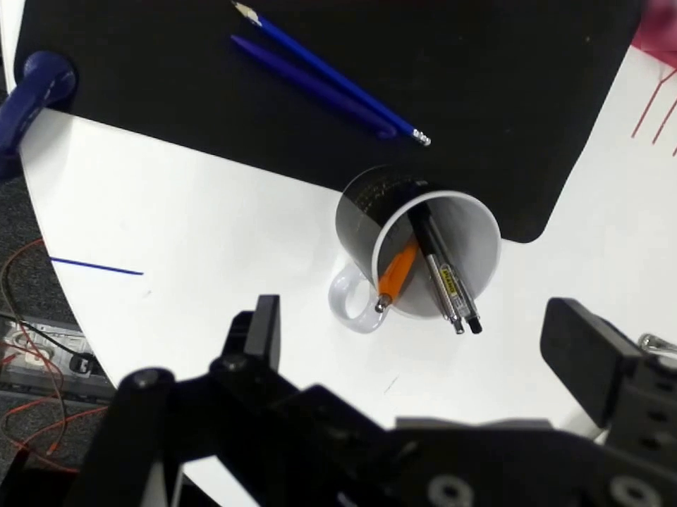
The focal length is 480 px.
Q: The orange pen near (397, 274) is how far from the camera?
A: Around 0.316 m
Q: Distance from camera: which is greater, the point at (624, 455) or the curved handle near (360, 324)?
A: The curved handle near (360, 324)
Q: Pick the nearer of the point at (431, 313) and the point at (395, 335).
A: The point at (431, 313)
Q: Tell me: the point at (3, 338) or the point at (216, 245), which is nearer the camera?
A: The point at (216, 245)
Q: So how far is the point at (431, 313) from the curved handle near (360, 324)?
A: Around 0.049 m
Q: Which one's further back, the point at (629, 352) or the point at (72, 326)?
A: The point at (72, 326)
